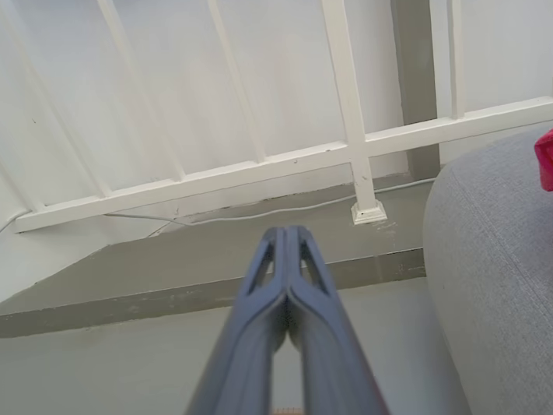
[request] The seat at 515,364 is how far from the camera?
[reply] Approximately 11.4 in.
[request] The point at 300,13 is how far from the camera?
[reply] Approximately 35.4 in.
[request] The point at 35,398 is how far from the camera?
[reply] Approximately 30.0 in.
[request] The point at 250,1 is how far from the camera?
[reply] Approximately 35.1 in.
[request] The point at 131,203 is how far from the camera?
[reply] Approximately 35.1 in.
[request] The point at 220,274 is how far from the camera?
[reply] Approximately 32.8 in.
